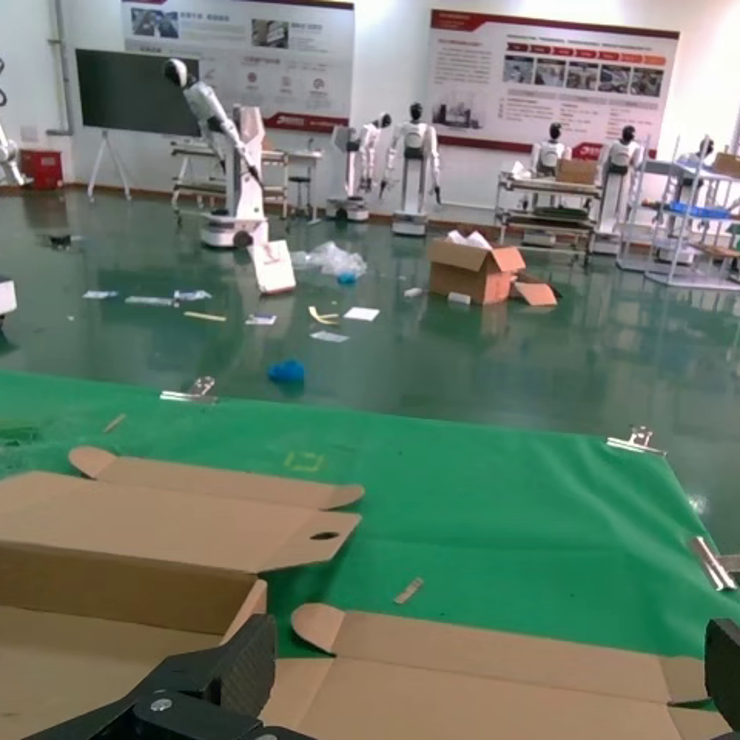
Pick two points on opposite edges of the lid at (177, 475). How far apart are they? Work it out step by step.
Real span: about 29.7 cm
Opposite edges: (70, 460), (356, 502)
Span in the image = sqrt((356 - 70)^2 + (502 - 460)^2) = 289 px
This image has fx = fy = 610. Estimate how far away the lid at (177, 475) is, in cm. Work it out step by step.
Distance from the camera = focal length * real span / span in the image = 610 * 29.7 / 289 = 62.7 cm
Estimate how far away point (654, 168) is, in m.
5.71
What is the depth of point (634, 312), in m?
4.52
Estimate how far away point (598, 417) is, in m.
2.86
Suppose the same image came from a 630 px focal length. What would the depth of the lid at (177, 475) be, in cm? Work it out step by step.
Distance from the camera = focal length * real span / span in the image = 630 * 29.7 / 289 = 64.7 cm
